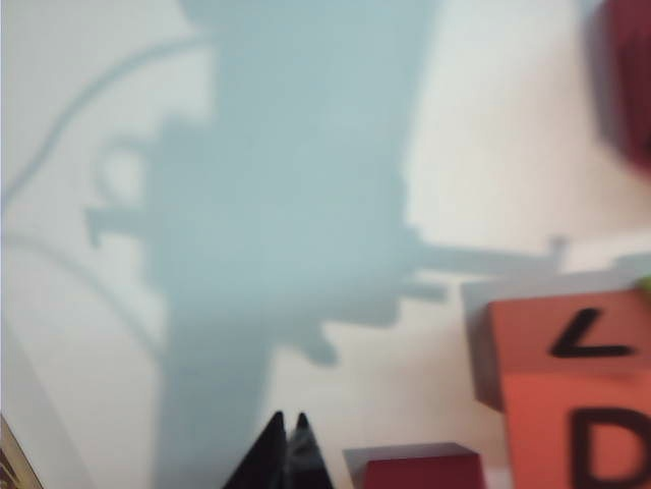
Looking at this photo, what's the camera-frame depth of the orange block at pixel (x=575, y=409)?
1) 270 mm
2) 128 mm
2
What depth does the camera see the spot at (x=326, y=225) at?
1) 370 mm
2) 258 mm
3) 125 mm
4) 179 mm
4
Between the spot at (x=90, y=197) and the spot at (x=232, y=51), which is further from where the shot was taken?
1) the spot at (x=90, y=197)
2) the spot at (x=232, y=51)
1
